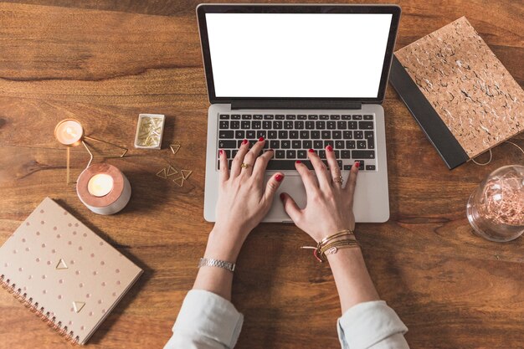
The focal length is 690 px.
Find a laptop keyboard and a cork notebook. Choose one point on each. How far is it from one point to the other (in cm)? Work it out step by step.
Laptop keyboard: at (302, 137), depth ≈ 118.5 cm
Cork notebook: at (459, 92), depth ≈ 120.7 cm
Difference across the image ≈ 28.5 cm
Depth difference = 120.7 − 118.5 = 2.2 cm
Distance = √(difference across the image² + depth difference²) = √(28.5² + 2.2²) = 28.6 cm
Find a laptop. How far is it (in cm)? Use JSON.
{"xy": [299, 91], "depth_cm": 118.0}
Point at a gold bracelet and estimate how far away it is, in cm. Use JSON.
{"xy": [332, 243], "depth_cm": 110.8}
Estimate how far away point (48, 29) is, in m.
1.284
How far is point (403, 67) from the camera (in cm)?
123.4
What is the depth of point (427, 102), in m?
1.207
